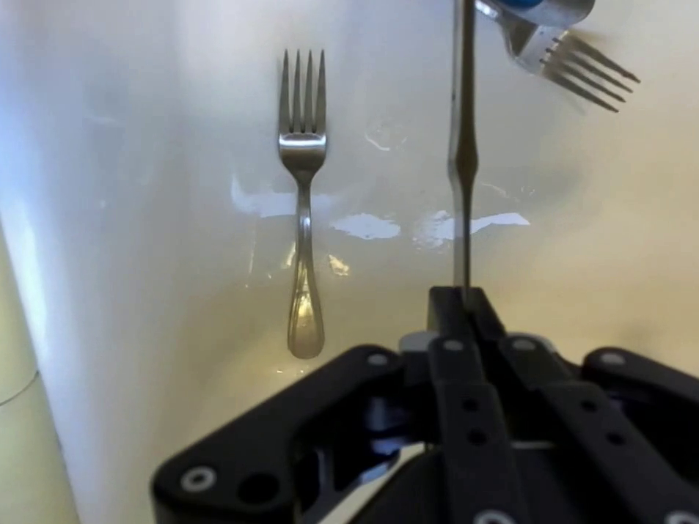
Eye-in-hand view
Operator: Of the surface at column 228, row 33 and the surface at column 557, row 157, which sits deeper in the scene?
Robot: surface at column 557, row 157
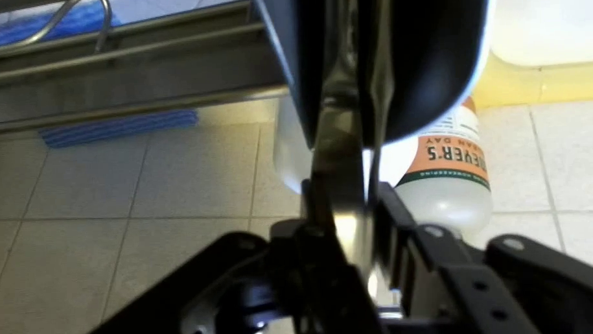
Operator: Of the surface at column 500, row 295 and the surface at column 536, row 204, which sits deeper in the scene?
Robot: surface at column 536, row 204
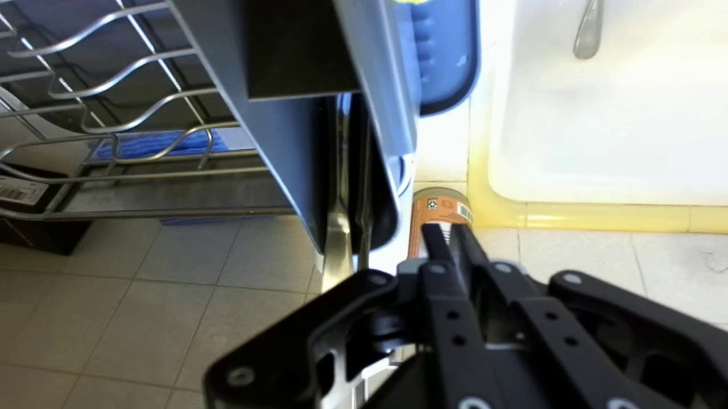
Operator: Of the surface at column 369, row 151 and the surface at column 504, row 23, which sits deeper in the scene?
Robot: surface at column 504, row 23
